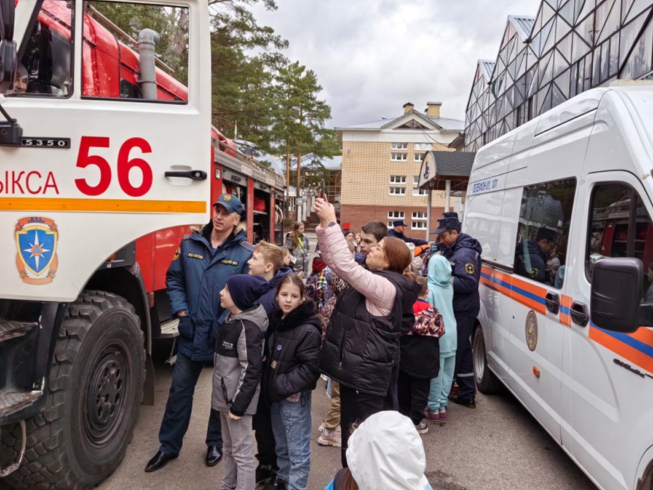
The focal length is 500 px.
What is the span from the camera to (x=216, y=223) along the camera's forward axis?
12.0ft

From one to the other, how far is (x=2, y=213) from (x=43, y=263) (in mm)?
331

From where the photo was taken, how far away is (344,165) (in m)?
45.4

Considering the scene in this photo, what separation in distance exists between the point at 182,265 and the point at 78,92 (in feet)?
4.32

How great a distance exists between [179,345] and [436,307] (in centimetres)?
225

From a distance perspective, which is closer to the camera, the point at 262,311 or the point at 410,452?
the point at 410,452

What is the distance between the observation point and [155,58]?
3.35 meters

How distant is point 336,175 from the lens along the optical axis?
56.4 meters

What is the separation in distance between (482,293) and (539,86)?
15489 mm

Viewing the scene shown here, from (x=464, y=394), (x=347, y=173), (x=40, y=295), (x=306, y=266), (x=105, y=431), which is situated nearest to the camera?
(x=40, y=295)

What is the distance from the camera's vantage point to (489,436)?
4.34 meters

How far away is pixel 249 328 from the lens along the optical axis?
293 cm

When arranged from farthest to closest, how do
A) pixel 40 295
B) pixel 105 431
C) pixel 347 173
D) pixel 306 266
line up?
pixel 347 173
pixel 306 266
pixel 105 431
pixel 40 295

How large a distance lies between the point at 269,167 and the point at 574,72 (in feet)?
33.3

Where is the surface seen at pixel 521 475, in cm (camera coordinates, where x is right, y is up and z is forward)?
(143, -169, 364)

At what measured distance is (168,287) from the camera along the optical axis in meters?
3.59

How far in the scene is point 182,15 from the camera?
3032 millimetres

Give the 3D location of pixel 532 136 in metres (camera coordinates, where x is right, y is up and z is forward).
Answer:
(1.74, 0.91, 4.21)

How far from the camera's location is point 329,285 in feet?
12.5

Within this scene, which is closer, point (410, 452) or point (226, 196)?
point (410, 452)

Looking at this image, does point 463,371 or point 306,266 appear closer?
point 463,371

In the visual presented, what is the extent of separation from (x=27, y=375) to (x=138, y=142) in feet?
4.60

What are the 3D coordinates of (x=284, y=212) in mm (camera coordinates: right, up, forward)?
(-1102, 848, 13159)
